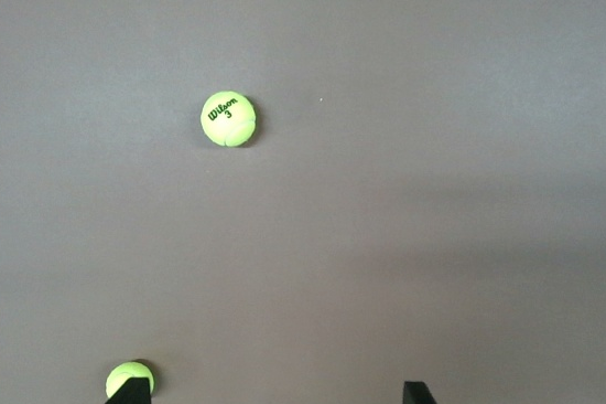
how wide the tennis ball near (228, 119) is?
2.6 inches
How far from the camera would you say the tennis ball near (228, 119) is?
20.5 inches
